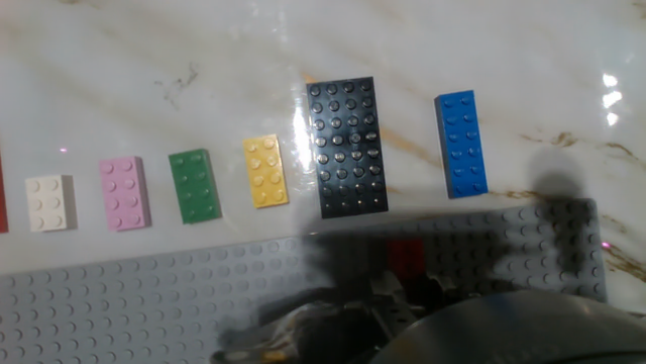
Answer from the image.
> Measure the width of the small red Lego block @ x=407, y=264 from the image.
1.8 centimetres
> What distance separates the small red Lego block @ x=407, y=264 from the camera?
21.5 centimetres
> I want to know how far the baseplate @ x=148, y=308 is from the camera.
21.2 centimetres
